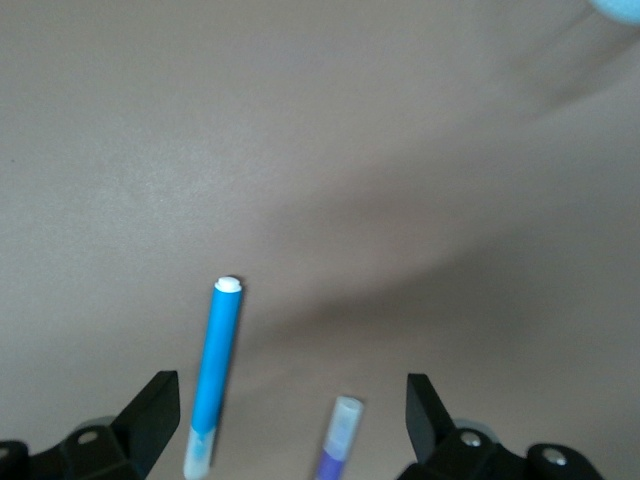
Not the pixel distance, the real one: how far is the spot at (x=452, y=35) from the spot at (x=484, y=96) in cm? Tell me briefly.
The Euclidean distance from the spot at (x=452, y=35) to the spot at (x=484, y=96) measures 4 centimeters.
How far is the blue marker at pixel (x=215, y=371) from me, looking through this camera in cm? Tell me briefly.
The blue marker at pixel (x=215, y=371) is at a depth of 24 centimeters.
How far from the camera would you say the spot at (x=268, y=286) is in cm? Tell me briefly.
The camera sees the spot at (x=268, y=286) at a depth of 24 centimeters.
